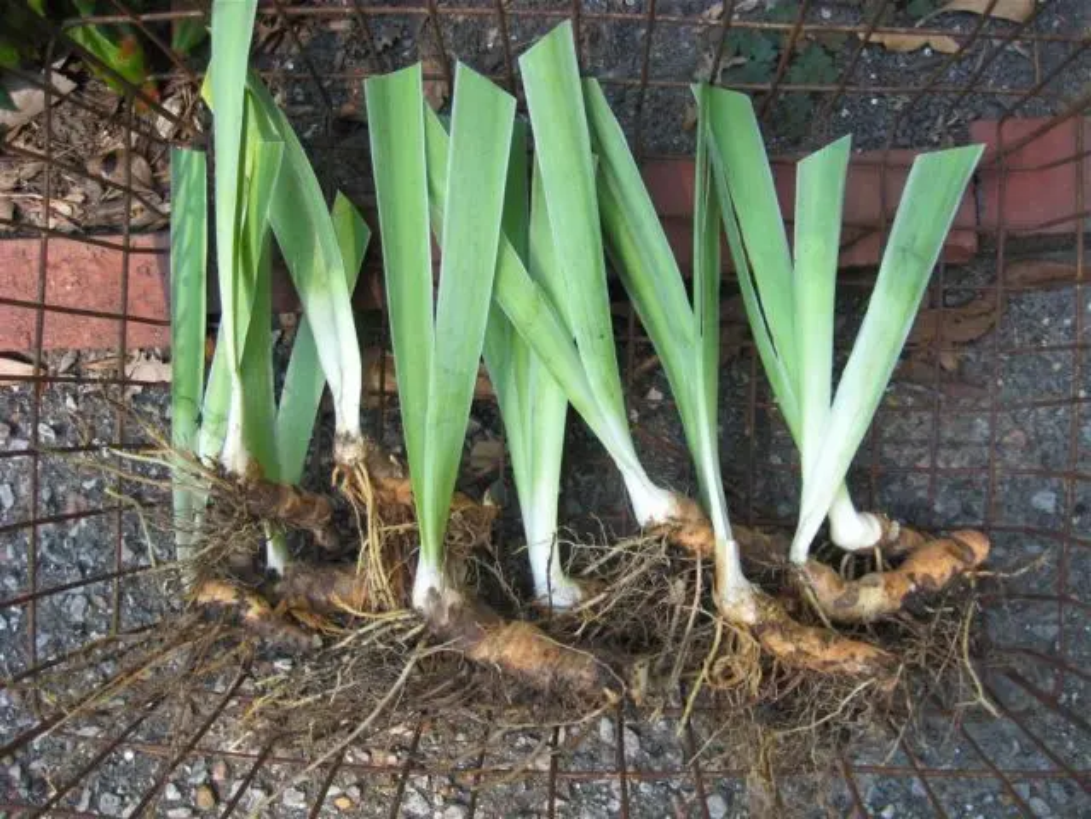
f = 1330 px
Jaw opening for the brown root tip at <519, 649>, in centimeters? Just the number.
2.9
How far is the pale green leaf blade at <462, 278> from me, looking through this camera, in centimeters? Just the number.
69.2
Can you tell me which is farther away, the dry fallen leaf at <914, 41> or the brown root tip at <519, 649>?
dry fallen leaf
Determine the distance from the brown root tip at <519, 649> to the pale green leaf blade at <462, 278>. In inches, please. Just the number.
8.0
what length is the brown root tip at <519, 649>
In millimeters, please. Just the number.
117
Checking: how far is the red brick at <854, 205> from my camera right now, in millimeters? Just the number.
809
